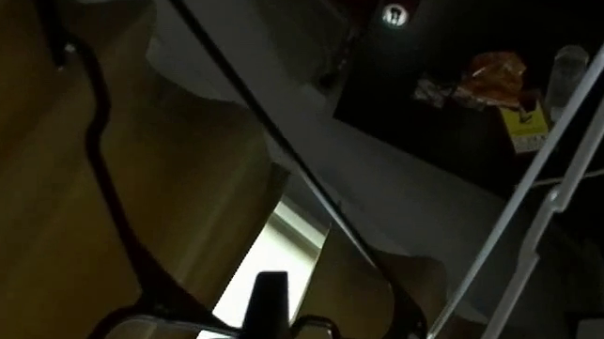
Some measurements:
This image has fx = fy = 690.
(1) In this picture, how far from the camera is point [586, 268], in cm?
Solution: Approximately 199.8 cm
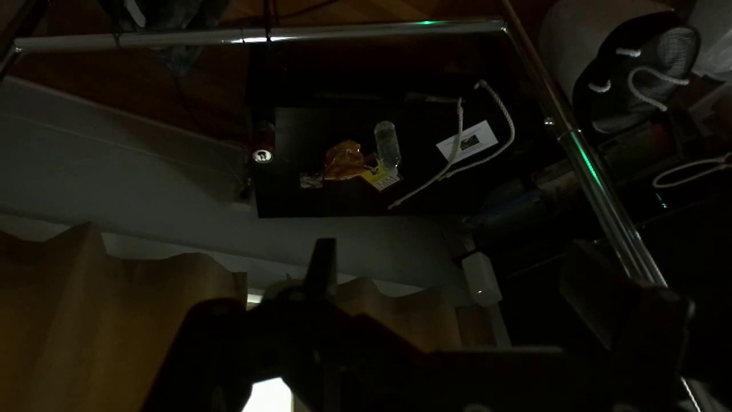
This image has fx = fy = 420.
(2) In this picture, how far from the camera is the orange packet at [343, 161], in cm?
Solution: Approximately 127.7 cm
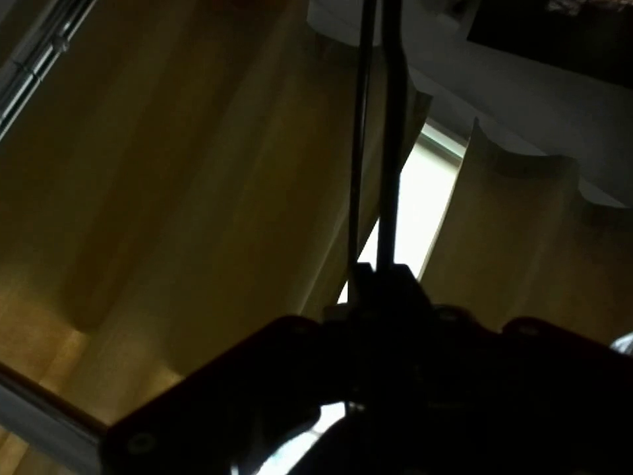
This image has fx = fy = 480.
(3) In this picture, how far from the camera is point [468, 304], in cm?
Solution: Approximately 127.3 cm
